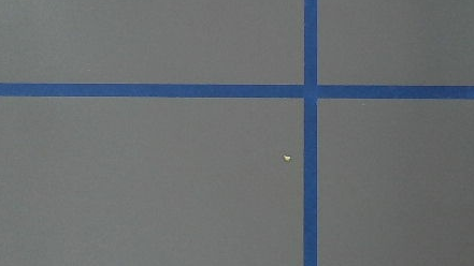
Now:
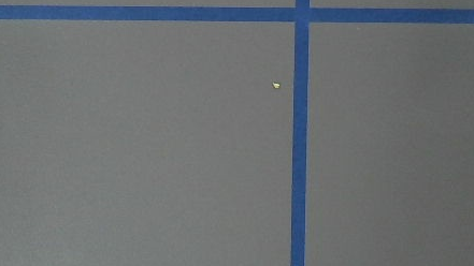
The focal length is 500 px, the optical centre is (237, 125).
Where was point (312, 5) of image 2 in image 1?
[319, 83]
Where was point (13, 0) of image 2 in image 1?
[39, 78]
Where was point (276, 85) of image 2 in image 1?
[287, 157]
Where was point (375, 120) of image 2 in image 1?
[382, 191]
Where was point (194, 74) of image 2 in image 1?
[208, 147]
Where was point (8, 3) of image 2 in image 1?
[34, 81]
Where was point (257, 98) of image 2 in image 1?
[268, 169]
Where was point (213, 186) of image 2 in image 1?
[226, 255]
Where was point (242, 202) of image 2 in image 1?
out of view
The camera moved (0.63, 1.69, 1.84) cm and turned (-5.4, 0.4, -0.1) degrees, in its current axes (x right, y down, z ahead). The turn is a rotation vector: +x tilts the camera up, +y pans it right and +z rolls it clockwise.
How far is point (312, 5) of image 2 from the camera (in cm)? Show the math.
Match in image 1: (319, 83)
Lens distortion: small
With the camera's turn undone = (319, 83) rotated by (5.4, -0.4, 0.1) degrees = (317, 35)
Parallax in y = 35 − 5 = 30 px
Pixels from centre = 35 − 125 = -90 px
Depth = (focal length × move down − pixels from centre × move ahead) / parallax = (500 × 1.69 − (-90) × 1.84) / 30 = (845 − (-165.6)) / 30 = 1010.6 / 30 = 33.7 cm
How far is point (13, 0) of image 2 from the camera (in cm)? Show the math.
Match in image 1: (39, 78)
Lens distortion: small
With the camera's turn undone = (39, 78) rotated by (5.4, -0.4, 0.1) degrees = (32, 29)
Parallax in y = 29 − 0 = 29 px
Pixels from centre = 29 − 125 = -96 px
Depth = (focal length × move down − pixels from centre × move ahead) / parallax = (500 × 1.69 − (-96) × 1.84) / 29 = (845 − (-176.64)) / 29 = 1021.64 / 29 = 35.2 cm
